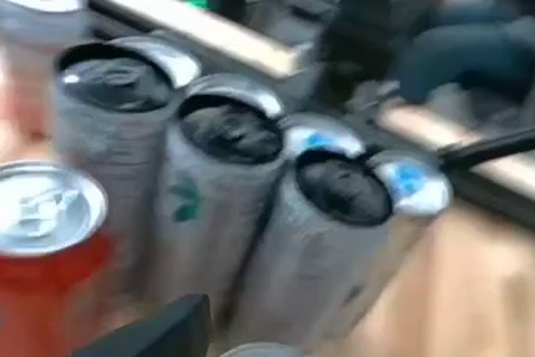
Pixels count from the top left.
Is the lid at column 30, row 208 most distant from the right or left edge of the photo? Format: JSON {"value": "right"}
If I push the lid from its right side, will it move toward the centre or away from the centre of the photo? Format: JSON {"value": "away from the centre"}
